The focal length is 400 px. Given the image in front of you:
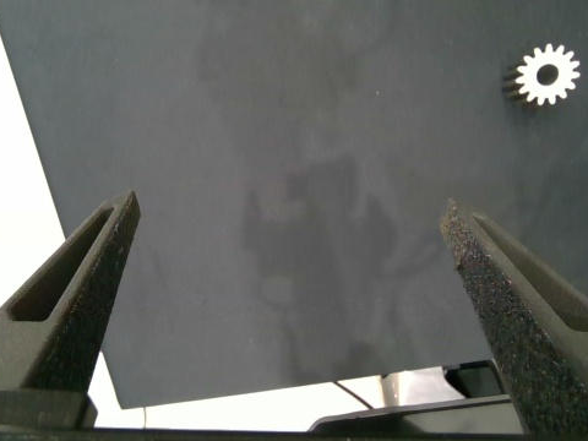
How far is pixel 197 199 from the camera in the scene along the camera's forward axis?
14.36 inches

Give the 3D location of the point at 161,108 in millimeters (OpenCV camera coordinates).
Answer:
(-121, -102, 351)

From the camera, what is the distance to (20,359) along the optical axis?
6.4 cm

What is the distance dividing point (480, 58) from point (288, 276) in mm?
242

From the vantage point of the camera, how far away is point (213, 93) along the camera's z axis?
0.35 m

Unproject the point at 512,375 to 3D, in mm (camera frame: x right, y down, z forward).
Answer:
(49, 35, 94)

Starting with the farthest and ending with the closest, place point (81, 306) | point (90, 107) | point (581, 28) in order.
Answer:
1. point (90, 107)
2. point (581, 28)
3. point (81, 306)

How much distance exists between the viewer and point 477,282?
0.11 meters

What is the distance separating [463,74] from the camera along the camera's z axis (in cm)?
33.3

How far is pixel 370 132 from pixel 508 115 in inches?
4.30

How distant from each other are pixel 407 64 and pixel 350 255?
16.8 centimetres

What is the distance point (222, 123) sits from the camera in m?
0.35

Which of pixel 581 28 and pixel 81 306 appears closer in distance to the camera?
pixel 81 306

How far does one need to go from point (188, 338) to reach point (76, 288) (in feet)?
1.09

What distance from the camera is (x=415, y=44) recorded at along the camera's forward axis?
1.085 ft

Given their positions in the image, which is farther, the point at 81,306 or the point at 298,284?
the point at 298,284

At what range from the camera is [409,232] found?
1.176 feet

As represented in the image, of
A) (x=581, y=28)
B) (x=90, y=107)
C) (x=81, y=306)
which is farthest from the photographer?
(x=90, y=107)

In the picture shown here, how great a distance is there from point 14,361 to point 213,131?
1.013 feet

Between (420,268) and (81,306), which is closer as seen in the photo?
(81,306)

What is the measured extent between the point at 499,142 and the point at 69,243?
0.34m

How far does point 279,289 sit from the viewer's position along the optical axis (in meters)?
0.38

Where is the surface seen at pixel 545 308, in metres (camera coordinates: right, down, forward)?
(0.052, 0.018, 0.088)
